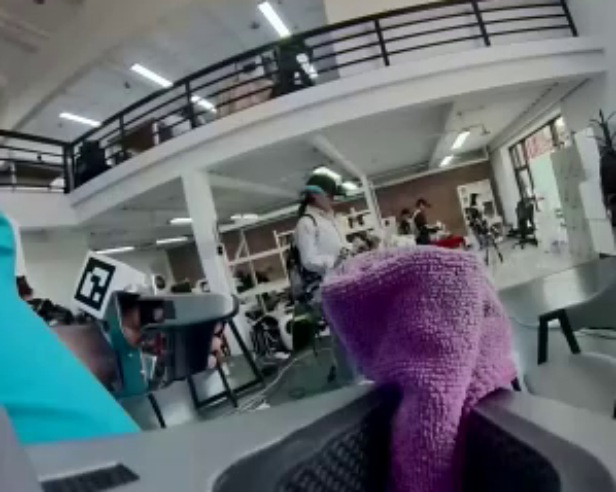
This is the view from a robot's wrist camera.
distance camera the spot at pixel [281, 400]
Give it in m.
~2.57m
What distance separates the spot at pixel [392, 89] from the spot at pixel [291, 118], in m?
~1.19m
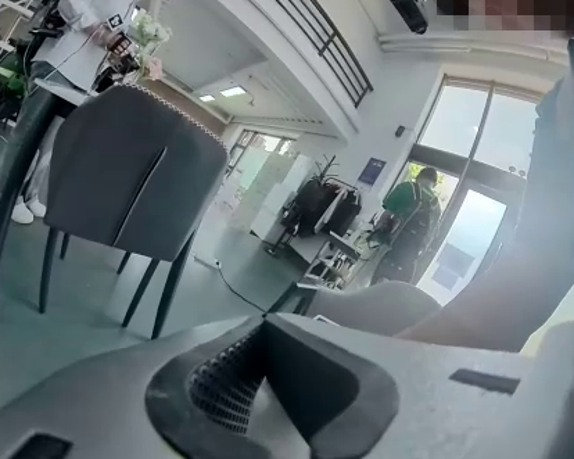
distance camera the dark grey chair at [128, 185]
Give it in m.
~0.39m
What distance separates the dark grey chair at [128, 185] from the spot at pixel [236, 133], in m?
~6.50m
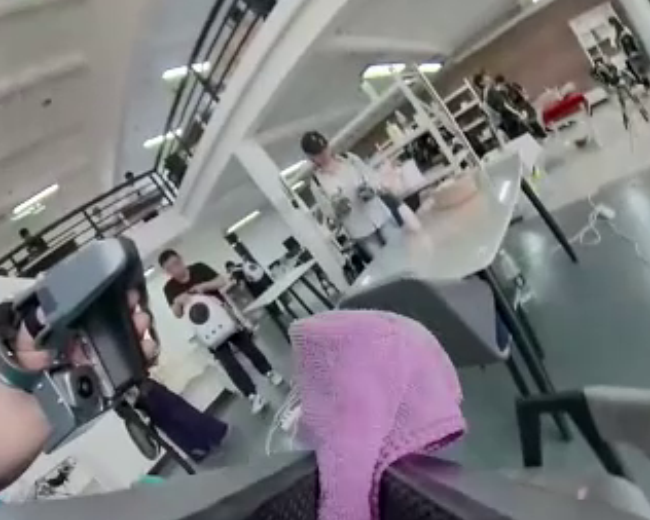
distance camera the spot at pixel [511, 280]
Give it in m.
~1.55m
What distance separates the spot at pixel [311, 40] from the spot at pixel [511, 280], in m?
~2.59m
